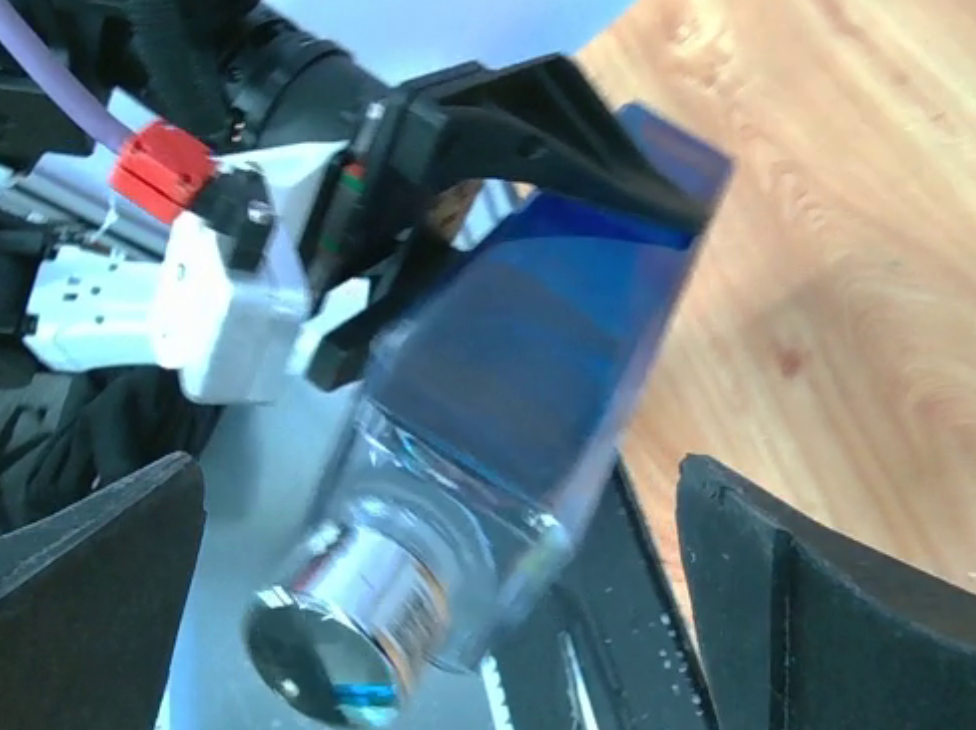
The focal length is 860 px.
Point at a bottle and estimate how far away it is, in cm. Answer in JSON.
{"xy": [472, 465], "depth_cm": 18.2}
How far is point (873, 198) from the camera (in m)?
0.484
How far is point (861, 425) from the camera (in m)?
0.443
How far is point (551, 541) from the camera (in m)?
0.181
